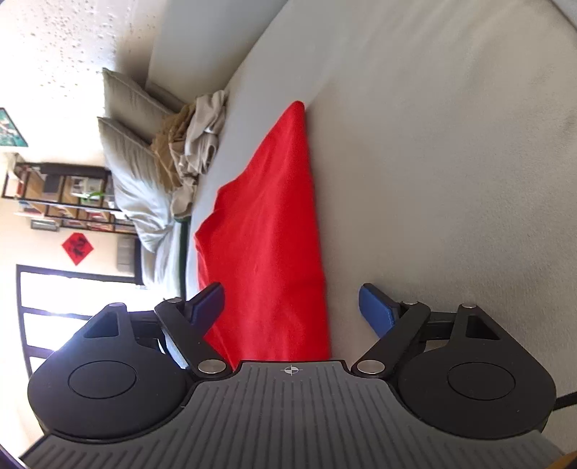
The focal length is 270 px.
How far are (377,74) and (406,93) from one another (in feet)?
0.132

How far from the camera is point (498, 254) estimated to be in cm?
9.7

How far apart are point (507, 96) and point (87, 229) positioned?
3.744 metres

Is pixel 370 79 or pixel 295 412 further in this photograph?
pixel 370 79

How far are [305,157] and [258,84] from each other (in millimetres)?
252

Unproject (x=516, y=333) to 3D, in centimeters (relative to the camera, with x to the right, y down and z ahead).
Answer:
(9.7, 4.6, 8.2)

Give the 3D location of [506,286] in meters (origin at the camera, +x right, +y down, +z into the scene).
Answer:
(0.094, 0.025, 0.091)

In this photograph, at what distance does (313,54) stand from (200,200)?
448 millimetres

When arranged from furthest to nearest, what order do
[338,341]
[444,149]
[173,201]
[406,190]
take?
[173,201]
[338,341]
[406,190]
[444,149]

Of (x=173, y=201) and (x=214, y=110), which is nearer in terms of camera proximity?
(x=214, y=110)

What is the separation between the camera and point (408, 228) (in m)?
0.145

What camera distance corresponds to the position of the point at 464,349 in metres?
0.058

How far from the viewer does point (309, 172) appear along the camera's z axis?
0.238 meters

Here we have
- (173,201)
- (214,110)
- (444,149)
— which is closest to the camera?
(444,149)

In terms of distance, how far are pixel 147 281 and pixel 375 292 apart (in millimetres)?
1837

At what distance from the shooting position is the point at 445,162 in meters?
0.129

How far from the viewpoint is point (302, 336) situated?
0.169m

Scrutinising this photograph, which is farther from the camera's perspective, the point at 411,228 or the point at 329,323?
the point at 329,323

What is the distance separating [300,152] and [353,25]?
150 mm

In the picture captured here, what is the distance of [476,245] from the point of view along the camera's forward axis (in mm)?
108

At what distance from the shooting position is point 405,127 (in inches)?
6.11

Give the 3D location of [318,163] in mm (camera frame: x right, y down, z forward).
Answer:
(20, -58, 232)

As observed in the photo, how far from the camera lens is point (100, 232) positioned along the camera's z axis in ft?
9.022
